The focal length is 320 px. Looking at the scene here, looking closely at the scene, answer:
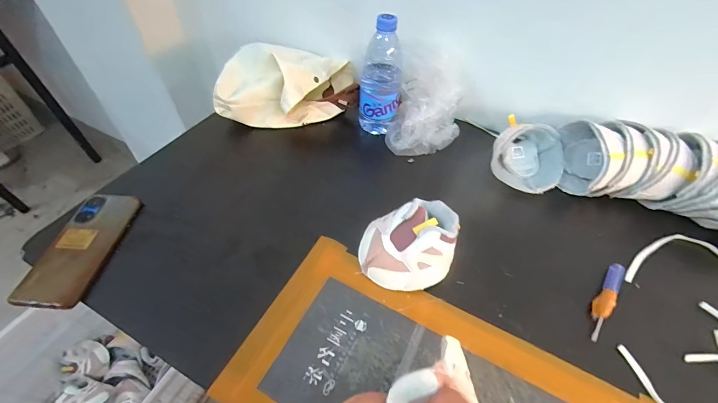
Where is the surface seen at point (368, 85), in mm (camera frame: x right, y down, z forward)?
(17, -201, 558)

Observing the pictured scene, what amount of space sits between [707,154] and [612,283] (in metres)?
0.242

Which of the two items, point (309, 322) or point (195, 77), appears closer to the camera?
point (309, 322)

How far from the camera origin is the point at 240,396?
1.075 ft

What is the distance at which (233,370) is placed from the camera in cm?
34.4

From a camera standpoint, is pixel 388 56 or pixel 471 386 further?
pixel 388 56

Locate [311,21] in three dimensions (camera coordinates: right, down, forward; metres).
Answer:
(-0.154, -0.587, 1.053)

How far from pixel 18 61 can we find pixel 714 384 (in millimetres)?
2120

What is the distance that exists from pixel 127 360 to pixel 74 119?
1186 millimetres

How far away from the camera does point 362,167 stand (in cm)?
71.7

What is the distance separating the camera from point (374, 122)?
630mm

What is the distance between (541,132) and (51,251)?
29.27 inches

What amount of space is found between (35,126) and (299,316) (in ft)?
7.024

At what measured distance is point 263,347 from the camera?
35.9cm

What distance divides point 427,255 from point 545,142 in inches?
12.93

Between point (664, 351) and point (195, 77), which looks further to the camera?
point (195, 77)

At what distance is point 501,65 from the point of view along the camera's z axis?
110.8 centimetres

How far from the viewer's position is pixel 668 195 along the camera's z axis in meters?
0.481

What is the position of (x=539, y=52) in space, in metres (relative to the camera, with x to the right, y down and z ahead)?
(0.587, -0.486, 1.052)

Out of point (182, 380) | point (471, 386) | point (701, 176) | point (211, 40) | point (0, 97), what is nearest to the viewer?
point (471, 386)

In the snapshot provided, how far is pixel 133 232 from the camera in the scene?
45.2 centimetres

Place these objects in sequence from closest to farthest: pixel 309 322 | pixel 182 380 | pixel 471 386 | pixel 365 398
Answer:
pixel 365 398 < pixel 471 386 < pixel 309 322 < pixel 182 380

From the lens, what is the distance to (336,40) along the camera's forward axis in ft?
3.721
